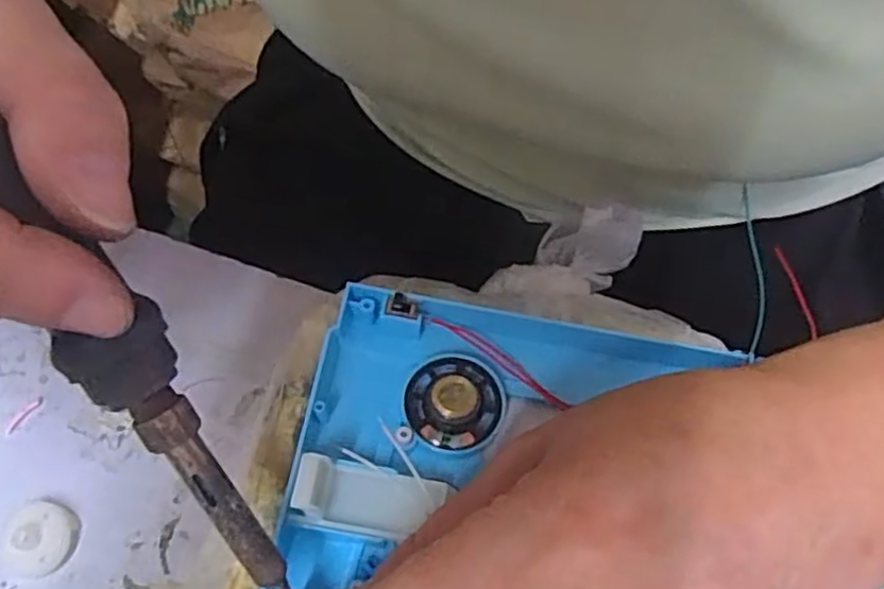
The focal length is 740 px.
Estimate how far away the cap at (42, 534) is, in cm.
23.2
